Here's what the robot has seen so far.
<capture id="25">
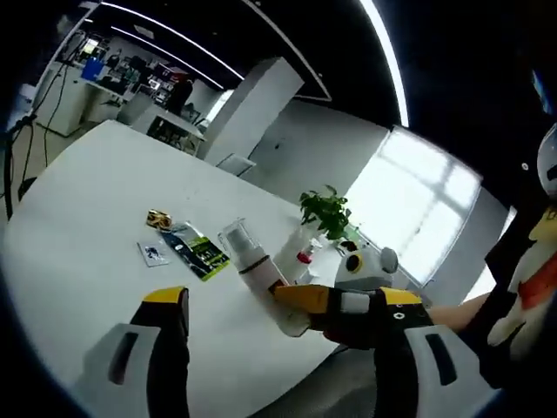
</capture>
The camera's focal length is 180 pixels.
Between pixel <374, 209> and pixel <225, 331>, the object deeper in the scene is pixel <374, 209>.
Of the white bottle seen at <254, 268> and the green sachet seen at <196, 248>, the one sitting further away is the green sachet.
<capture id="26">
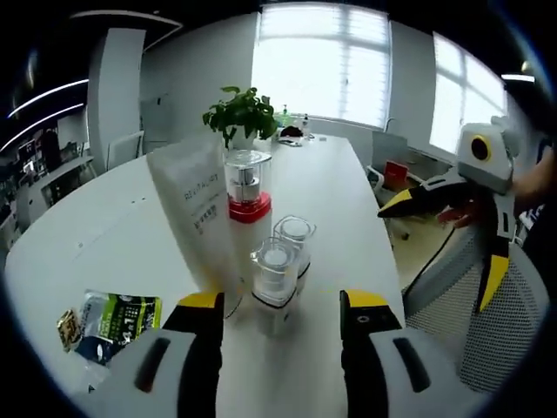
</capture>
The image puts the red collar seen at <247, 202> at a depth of 145 millimeters.
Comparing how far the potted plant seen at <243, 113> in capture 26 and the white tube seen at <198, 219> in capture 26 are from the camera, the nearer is the white tube.
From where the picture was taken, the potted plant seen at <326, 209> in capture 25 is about 1113 millimeters away.
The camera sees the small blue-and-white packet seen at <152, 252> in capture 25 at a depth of 277 millimeters.
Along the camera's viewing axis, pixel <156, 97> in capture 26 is 2241 millimeters out.
